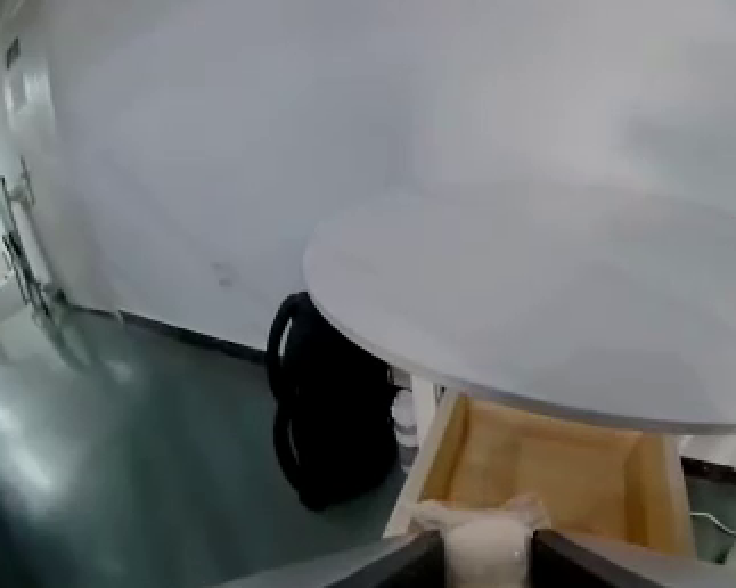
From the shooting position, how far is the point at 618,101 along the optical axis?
46.6cm

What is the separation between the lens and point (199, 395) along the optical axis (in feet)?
4.560

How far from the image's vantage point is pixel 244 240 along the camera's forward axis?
44.16 inches

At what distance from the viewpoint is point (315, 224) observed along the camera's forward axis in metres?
0.945

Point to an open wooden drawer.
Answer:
[554, 472]

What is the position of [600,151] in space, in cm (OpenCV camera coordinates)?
(39.0, -28.0, 51.5)

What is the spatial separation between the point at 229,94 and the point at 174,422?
1133mm

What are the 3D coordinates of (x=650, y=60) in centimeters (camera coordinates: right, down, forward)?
(41.8, -42.6, 40.8)

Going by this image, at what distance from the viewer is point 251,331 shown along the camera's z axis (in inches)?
52.67

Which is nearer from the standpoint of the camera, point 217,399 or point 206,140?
point 206,140

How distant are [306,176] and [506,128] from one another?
495 mm

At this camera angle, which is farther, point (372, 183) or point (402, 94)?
point (372, 183)

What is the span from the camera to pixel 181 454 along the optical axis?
1175mm

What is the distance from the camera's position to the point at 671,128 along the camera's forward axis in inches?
16.83

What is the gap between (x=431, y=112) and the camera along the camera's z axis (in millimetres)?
664

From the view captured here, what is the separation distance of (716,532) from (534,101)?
3.523 ft

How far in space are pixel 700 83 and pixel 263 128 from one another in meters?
0.944

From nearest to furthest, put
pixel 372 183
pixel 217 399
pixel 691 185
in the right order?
pixel 691 185 < pixel 372 183 < pixel 217 399
